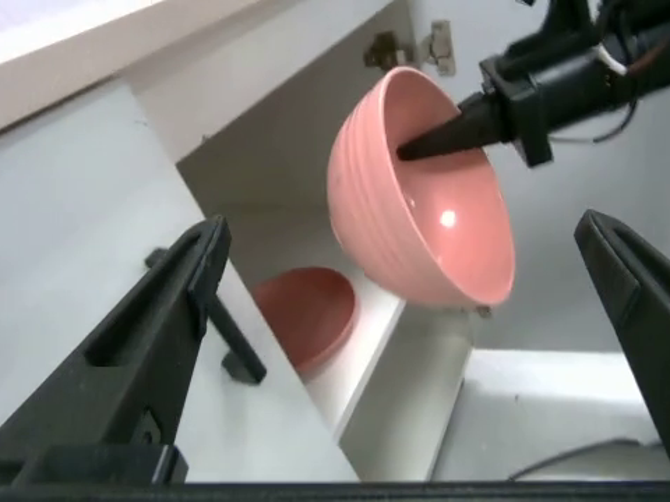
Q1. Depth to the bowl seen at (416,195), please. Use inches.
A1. roughly 14.0 in

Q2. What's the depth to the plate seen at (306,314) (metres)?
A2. roughly 0.556 m

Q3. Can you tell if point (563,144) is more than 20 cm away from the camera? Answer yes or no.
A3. yes

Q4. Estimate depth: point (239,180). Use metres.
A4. roughly 0.806 m

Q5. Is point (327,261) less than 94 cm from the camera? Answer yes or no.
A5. yes

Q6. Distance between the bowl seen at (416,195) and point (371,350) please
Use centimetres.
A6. roughly 22.1 cm

